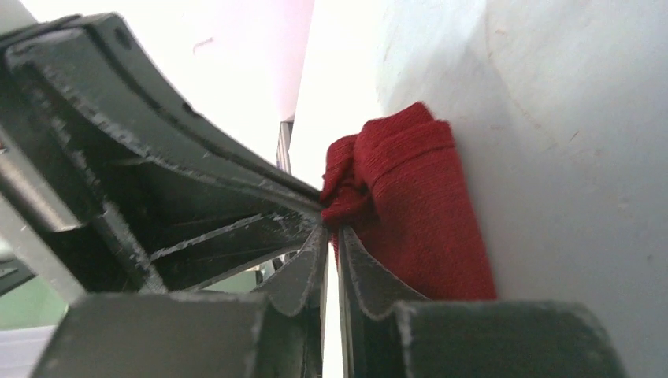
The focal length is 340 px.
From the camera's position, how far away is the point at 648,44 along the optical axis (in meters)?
0.064

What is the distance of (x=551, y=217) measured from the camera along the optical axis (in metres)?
0.084

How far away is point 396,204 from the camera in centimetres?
11.9

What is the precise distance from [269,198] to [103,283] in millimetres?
67

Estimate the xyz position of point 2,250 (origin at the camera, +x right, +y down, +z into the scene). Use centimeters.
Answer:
(-11.5, 2.1, 11.6)

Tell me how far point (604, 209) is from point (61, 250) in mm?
152

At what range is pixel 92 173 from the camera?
4.15 inches

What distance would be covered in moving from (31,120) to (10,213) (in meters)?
0.028

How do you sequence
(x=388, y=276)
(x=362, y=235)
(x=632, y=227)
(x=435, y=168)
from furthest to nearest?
(x=362, y=235)
(x=435, y=168)
(x=388, y=276)
(x=632, y=227)

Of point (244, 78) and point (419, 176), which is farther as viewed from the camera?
point (244, 78)

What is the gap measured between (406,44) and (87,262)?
0.509ft

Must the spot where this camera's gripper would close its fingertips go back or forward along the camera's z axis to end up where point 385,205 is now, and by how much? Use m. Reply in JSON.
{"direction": "back", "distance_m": 0.028}

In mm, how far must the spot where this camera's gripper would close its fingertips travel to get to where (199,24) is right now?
379

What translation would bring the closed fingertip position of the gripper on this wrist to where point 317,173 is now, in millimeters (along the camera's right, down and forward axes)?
(-16, -32, 170)

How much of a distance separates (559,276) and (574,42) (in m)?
0.056

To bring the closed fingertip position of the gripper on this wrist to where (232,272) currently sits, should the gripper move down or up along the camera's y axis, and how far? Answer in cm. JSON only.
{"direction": "down", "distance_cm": 1.9}

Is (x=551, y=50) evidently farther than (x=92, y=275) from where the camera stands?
No

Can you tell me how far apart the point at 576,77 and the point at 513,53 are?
2.2cm

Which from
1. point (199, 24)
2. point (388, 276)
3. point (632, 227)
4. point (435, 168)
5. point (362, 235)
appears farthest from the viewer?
point (199, 24)

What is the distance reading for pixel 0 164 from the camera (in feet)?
0.293

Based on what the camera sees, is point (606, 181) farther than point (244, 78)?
No

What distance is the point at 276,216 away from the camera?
0.468 ft

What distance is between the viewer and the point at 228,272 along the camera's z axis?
14.8 cm

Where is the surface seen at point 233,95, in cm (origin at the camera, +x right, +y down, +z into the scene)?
(-15.3, -13.8, 50.1)

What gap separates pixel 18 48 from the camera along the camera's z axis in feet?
0.286

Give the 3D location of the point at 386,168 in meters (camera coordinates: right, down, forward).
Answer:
(0.018, -0.007, 0.122)

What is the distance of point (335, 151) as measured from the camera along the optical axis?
0.156 metres
